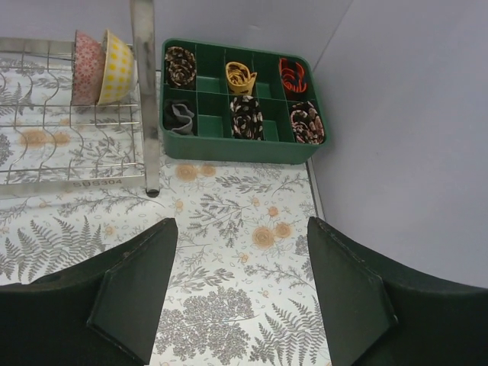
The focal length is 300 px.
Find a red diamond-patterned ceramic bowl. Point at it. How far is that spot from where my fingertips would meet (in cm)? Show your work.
Where the fingertips would meet: at (241, 224), depth ~ 14.9 cm
Red diamond-patterned ceramic bowl: at (88, 61), depth ~ 44.6 cm
Ahead = object depth - fingertip depth = 44.6 - 14.9 = 29.7 cm
Right of the fingertips ~ -23.2 cm
Down from the fingertips ~ -20.7 cm
Distance = sqrt(ahead**2 + right**2 + down**2) = sqrt(29.7**2 + (-23.2)**2 + (-20.7)**2) = 43.0 cm
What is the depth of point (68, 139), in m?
0.520
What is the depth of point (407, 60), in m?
0.424
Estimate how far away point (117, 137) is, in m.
0.545
